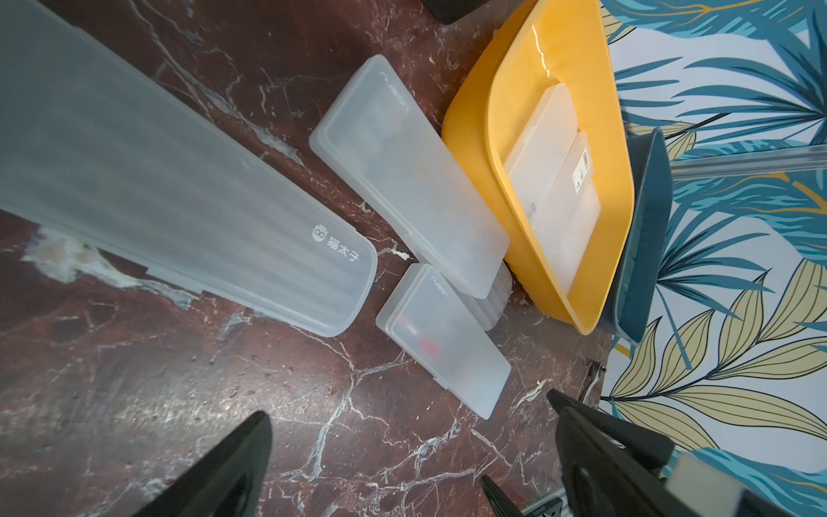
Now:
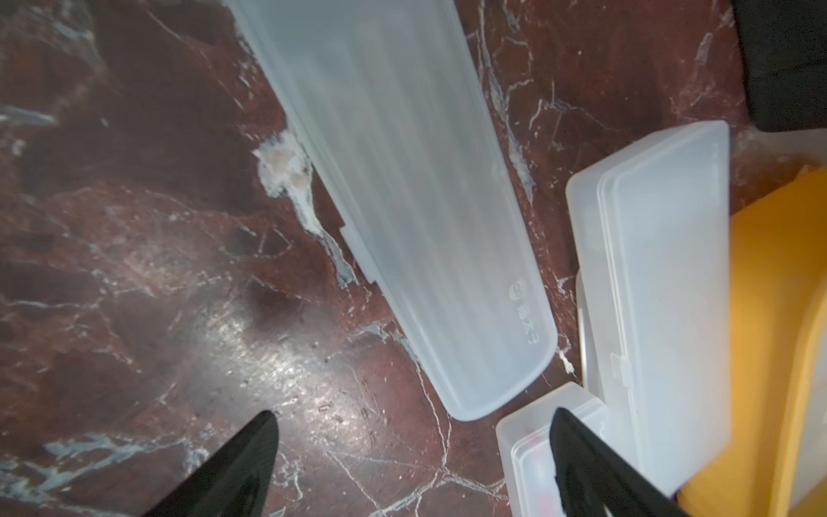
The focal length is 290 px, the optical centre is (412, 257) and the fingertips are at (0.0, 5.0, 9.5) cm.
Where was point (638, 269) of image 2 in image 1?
[382, 176]
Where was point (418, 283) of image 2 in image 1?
[243, 270]
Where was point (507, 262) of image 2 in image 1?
[305, 217]
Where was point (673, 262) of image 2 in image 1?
[404, 159]
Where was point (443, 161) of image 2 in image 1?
[203, 177]
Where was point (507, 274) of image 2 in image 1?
[307, 226]
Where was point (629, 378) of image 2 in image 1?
[422, 243]
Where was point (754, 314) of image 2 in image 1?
[473, 161]
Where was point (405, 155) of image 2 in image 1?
[164, 190]
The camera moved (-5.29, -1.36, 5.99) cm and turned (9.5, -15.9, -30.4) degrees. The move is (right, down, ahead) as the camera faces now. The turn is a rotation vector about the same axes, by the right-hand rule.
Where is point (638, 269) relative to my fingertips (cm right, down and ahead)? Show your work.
In image 1: (382, 176)
Lens distortion: small
Without the rotation = (382, 176) rotated by (-9.5, 15.9, 30.4) degrees = (492, 240)
Disparity in x = 492 - 638 = -146 px
Pixels from centre = 492 - 412 = 80 px
Depth = (focal length * move right - pixels from centre * move ahead) / disparity = (290 * (-5.29) - 80 * 5.99) / (-146) = (-1534.1 - 479.2) / (-146) = -2013.3 / (-146) = 13.8 cm
Right of the camera = (x - centre x) * depth / focal length = (638 - 412) * 13.8 / 290 = 10.8 cm
Down from the camera = (y - centre y) * depth / focal length = (269 - 257) * 13.8 / 290 = 0.6 cm
Offset = (right, down, depth) - fingertips = (10.8, 0.6, 13.8) - (0.0, 5.0, 9.5) = (10.8, -4.4, 4.3) cm
If I closed now, would that point be between the fingertips? no
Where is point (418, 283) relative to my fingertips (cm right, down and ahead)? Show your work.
In image 1: (243, 270)
Lens distortion: small
Without the rotation = (243, 270) rotated by (-9.5, 15.9, 30.4) degrees = (338, 254)
Disparity in x = 338 - 418 = -80 px
Pixels from centre = 338 - 412 = -74 px
Depth = (focal length * move right - pixels from centre * move ahead) / disparity = (290 * (-5.29) - (-74) * 5.99) / (-80) = (-1534.1 - (-443.26)) / (-80) = -1090.84 / (-80) = 13.6 cm
Right of the camera = (x - centre x) * depth / focal length = (418 - 412) * 13.6 / 290 = 0.3 cm
Down from the camera = (y - centre y) * depth / focal length = (283 - 257) * 13.6 / 290 = 1.2 cm
Offset = (right, down, depth) - fingertips = (0.3, 1.2, 13.6) - (0.0, 5.0, 9.5) = (0.3, -3.8, 4.1) cm
If I closed now, would that point be between the fingertips? no
